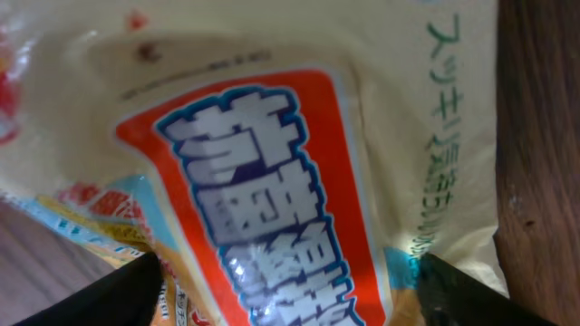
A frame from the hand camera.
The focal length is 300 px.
### Give the lateral move that would center the gripper on the packet. Use cm. Return JSON. Count right as positive.
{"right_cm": -3}

### In the end effector's frame, what's the up/down move from the current aim to the packet in cm? Return JSON. Positive means down.
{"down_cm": -5}

